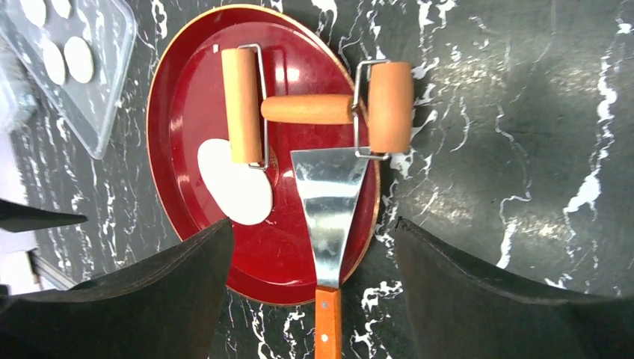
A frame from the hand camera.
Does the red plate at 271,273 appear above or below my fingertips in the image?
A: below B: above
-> A
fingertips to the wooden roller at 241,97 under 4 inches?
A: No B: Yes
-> A
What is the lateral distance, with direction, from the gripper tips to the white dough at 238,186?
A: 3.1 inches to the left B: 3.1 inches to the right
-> A
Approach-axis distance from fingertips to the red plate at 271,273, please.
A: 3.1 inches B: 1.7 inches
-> A
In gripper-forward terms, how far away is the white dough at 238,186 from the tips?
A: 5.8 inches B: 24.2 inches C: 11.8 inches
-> A
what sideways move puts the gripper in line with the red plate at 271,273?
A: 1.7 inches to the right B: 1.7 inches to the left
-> B
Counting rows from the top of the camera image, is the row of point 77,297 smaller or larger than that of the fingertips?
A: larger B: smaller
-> A
